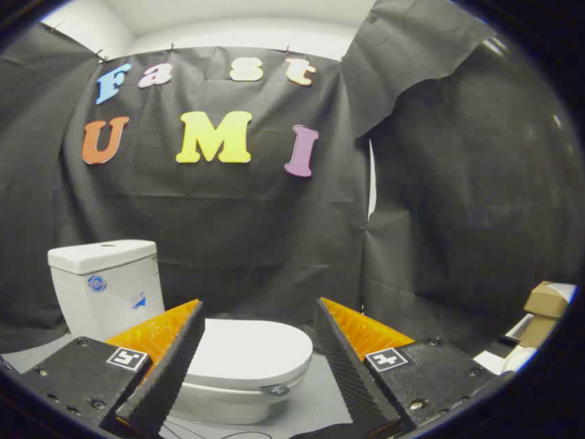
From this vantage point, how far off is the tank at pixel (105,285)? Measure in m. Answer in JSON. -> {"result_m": 0.334}
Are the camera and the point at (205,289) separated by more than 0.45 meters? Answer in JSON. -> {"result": true}
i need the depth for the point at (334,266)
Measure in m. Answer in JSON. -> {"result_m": 1.206}
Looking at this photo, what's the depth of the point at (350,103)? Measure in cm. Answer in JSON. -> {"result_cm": 113.7}
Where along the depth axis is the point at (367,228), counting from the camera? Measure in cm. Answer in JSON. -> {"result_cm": 116.9}
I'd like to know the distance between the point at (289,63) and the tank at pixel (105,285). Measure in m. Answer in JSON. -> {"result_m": 1.573}
